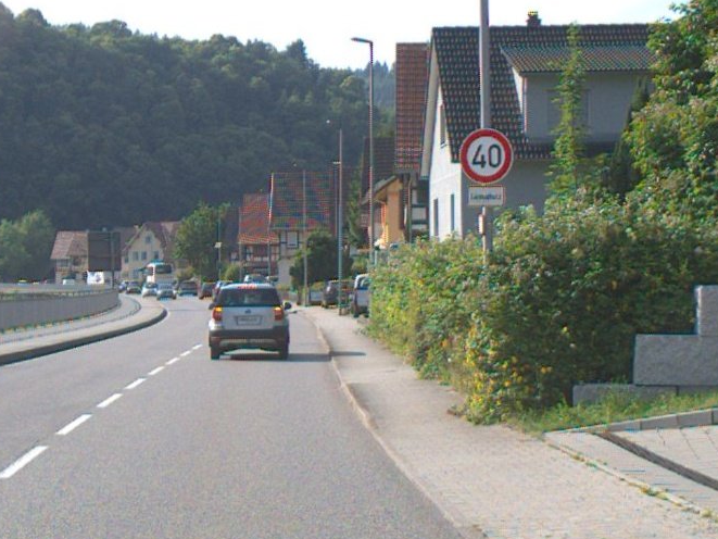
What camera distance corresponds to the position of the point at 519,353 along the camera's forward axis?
1932 cm

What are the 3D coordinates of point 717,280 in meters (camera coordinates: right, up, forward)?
(3.85, -0.12, 19.33)

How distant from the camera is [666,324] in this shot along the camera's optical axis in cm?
1923

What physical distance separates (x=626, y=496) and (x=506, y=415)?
663 cm

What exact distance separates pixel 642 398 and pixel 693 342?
910mm

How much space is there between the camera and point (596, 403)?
18254 millimetres

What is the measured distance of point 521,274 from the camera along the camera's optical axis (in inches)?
761

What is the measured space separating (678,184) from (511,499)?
993 centimetres

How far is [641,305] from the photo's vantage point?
758 inches

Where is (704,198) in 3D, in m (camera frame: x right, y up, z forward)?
(3.74, 0.73, 19.48)

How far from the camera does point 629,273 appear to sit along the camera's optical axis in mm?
19323

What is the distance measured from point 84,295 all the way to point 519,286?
61.0 m

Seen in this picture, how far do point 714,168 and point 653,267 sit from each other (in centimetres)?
184

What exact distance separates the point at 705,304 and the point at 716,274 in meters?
0.72

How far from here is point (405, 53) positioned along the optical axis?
7686 centimetres

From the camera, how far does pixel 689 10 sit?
2278cm

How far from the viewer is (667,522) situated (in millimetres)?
11222

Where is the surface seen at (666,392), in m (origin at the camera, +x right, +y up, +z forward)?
(3.18, -1.22, 18.54)
